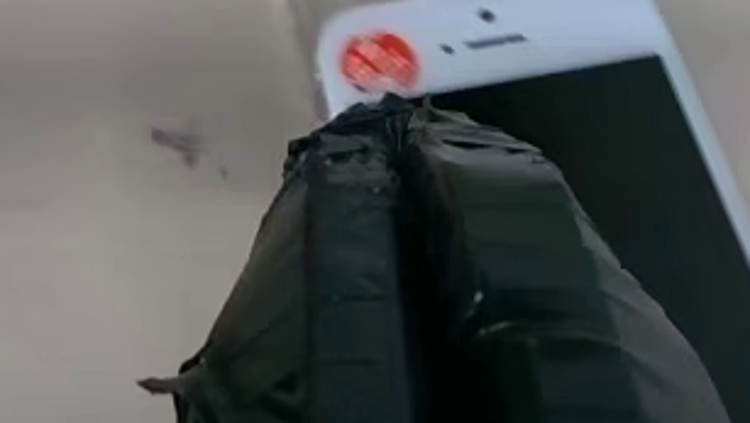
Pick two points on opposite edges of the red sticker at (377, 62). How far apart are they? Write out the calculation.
Physical size ≈ 1.2 cm
Edges: (340, 62), (418, 62)
Size in the image = 418 − 340 = 78 px
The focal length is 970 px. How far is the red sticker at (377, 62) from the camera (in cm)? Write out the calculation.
Depth = focal length × physical size / size in the image = 970 × 1.2 / 78 = 14.9 cm
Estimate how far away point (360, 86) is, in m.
0.145
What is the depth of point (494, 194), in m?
0.073
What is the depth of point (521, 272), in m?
0.066
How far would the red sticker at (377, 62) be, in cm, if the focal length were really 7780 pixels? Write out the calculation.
Depth = focal length × physical size / size in the image = 7780 × 1.2 / 78 = 119.7 cm
